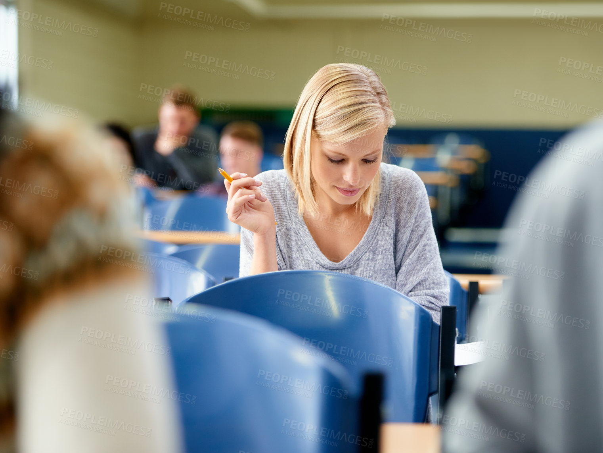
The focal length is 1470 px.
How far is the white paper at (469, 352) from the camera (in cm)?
210.8
